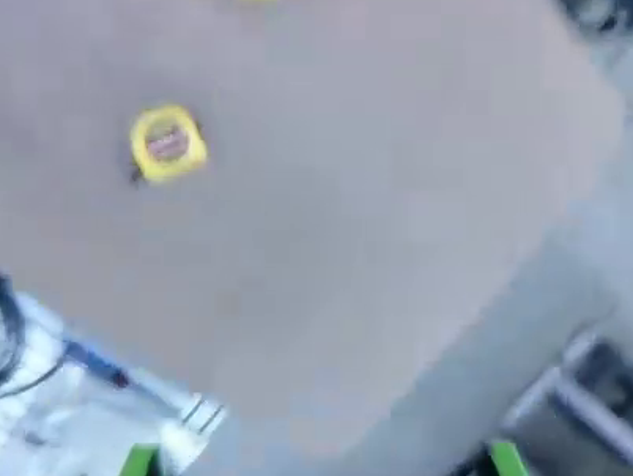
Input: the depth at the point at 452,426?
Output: 194.2 cm
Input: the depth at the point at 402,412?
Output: 185.9 cm
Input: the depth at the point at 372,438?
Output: 185.9 cm
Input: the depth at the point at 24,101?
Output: 45.8 cm
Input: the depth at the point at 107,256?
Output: 52.3 cm
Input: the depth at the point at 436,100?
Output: 56.7 cm
